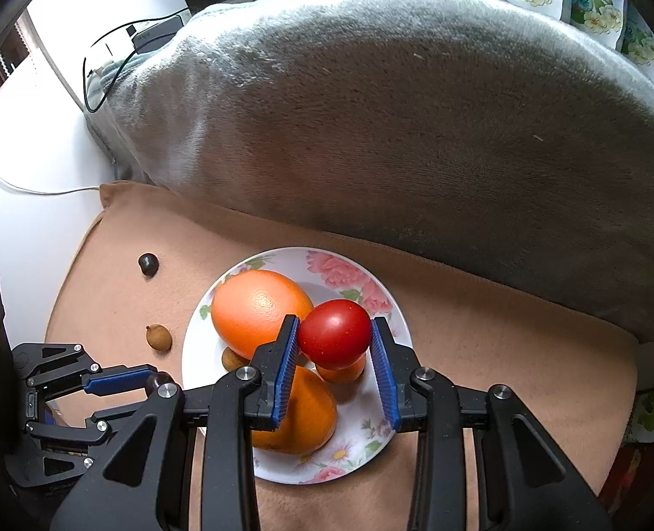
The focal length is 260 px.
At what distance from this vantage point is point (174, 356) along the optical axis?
0.224 m

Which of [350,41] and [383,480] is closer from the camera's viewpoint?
[350,41]

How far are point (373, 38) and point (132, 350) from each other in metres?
0.354

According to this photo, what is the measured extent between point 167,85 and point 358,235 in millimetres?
195

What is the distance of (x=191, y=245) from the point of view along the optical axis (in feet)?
0.905

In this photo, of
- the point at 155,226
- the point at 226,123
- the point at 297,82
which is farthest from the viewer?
the point at 155,226

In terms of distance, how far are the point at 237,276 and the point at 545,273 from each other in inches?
8.50

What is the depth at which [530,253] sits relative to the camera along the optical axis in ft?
0.418

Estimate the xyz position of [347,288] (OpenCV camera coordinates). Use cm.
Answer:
(1.5, 1.7, 19.3)

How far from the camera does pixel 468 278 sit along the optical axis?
0.595 ft

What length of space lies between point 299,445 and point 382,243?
15.5cm

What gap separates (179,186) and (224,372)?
7.43 inches

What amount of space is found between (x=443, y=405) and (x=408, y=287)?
136 mm

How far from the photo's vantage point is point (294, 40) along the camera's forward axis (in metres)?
0.080

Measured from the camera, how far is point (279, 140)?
5.22 inches

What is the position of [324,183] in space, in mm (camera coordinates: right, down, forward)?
(-1, -51, 157)

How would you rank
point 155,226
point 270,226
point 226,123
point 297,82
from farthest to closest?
point 155,226 → point 270,226 → point 226,123 → point 297,82

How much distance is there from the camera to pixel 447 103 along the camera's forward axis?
8.0cm

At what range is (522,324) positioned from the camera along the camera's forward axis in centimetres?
15.8

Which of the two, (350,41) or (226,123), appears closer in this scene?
(350,41)

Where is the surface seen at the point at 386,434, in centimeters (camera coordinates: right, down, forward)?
(3.6, 10.5, 13.6)

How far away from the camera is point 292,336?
0.104 metres

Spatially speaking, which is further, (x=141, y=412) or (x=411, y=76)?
(x=411, y=76)
